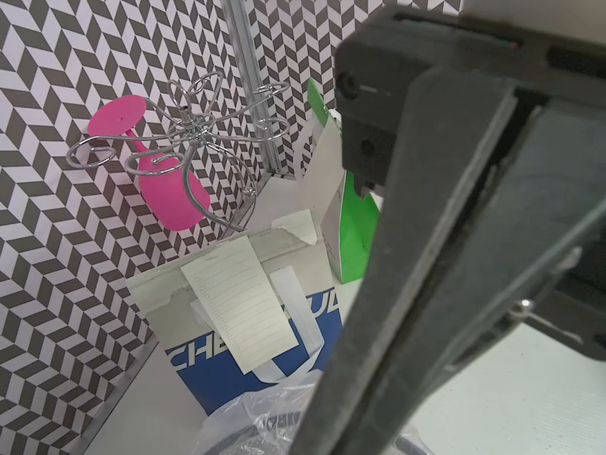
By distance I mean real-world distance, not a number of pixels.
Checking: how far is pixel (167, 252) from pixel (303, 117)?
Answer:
0.416 meters
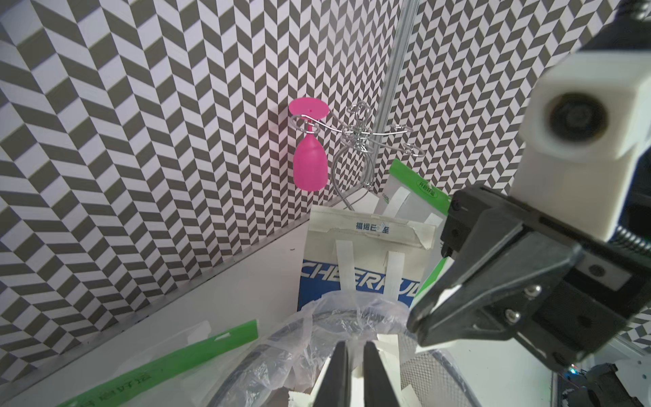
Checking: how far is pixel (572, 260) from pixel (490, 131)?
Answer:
0.633 meters
